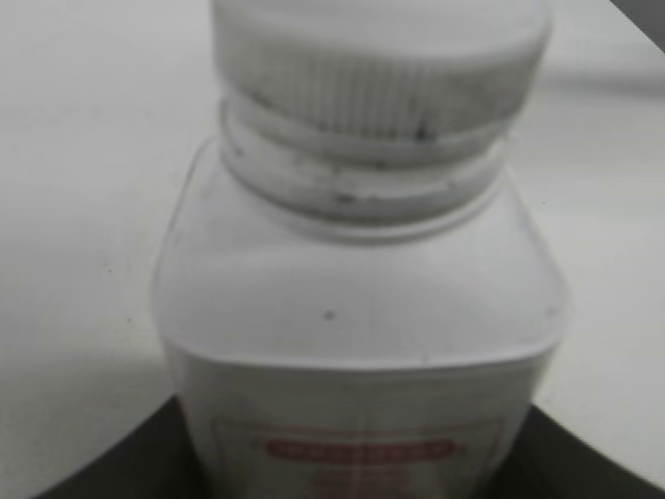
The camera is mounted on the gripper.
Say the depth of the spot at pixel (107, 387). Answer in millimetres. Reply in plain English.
Estimated at 141 mm.
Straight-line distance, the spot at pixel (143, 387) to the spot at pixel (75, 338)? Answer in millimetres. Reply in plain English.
Roughly 26 mm in a straight line.
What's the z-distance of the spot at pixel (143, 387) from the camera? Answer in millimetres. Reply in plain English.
Somewhere near 143 mm.
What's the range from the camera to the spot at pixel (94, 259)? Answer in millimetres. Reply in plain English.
168 mm.
